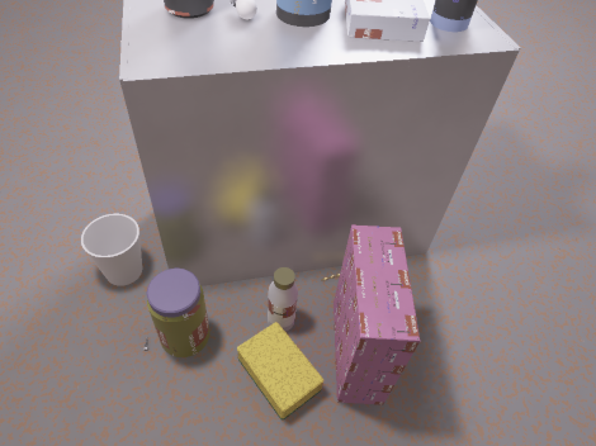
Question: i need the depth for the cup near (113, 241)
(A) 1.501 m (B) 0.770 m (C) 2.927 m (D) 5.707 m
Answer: (B) 0.770 m

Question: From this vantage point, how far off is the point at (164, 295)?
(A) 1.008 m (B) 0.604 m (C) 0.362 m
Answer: (B) 0.604 m

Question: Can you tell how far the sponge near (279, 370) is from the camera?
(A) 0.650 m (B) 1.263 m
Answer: (A) 0.650 m

